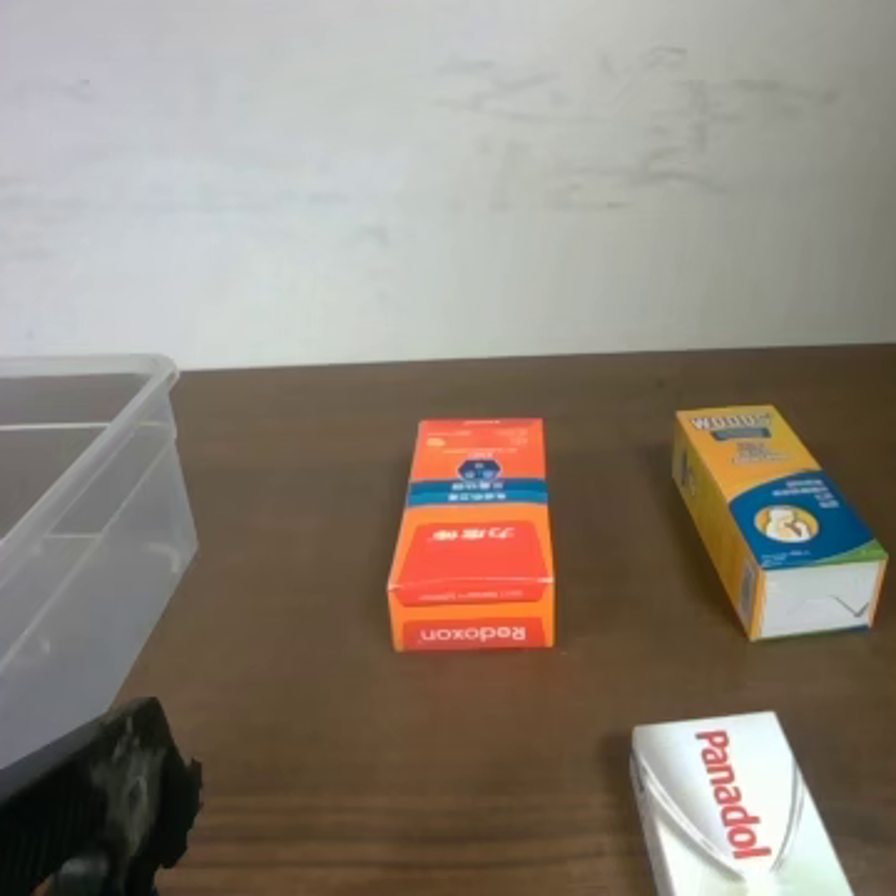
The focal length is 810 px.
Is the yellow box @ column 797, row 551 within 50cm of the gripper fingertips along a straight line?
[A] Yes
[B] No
[A] Yes
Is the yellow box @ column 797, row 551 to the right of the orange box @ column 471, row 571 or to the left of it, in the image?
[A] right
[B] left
[A] right
